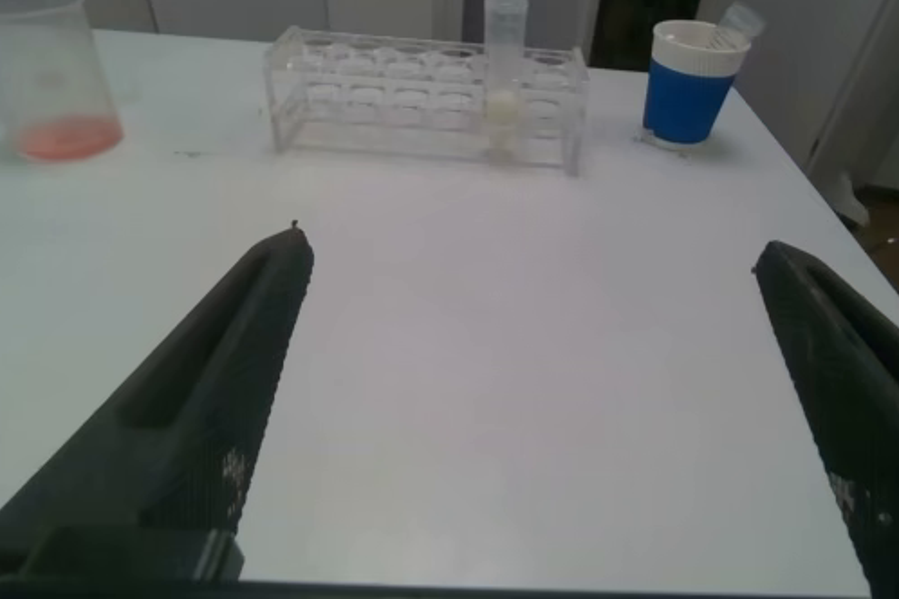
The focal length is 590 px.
> How long is the cup seen at (692, 67) in actual size?
A. 211 millimetres
B. 102 millimetres
C. 435 millimetres
B
> Any idea how wide the cup seen at (692, 67) is?
A. 115 millimetres
B. 63 millimetres
B
> what's the real distance the cup seen at (692, 67) to the test tube seen at (508, 4)
A. 156 millimetres
B. 101 millimetres
A
